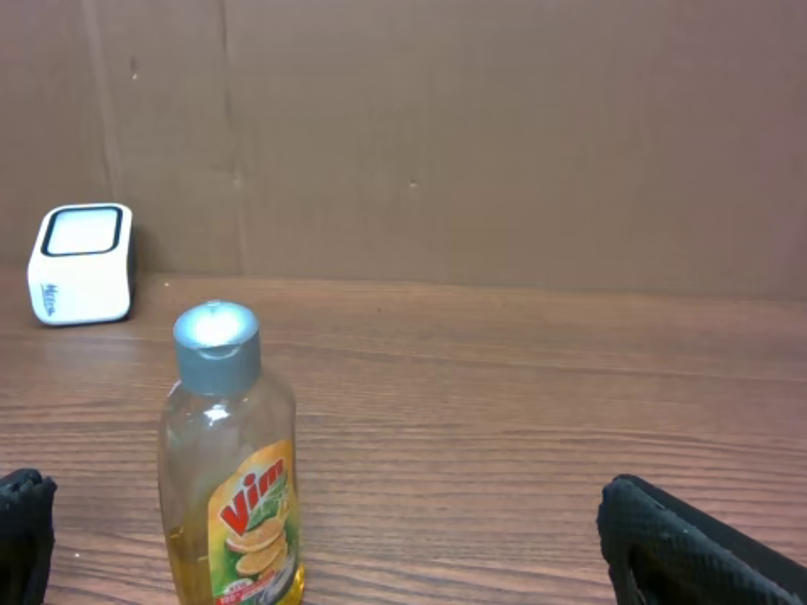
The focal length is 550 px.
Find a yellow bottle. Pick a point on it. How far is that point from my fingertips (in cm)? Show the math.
Where the fingertips would meet: pixel (338, 500), depth ≈ 9.5 cm
Yellow bottle: pixel (229, 461), depth ≈ 20.5 cm
Forward = object depth - fingertip depth = 20.5 - 9.5 = 11.0 cm
Right of the fingertips ≈ -4.1 cm
Down from the fingertips ≈ 2.6 cm
Total distance = √(forward² + right² + down²) = √(11.0² + (-4.1)² + 2.6²) = 12.0 cm
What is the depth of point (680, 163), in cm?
54.8
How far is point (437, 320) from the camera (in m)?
0.55
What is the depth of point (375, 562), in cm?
29.5
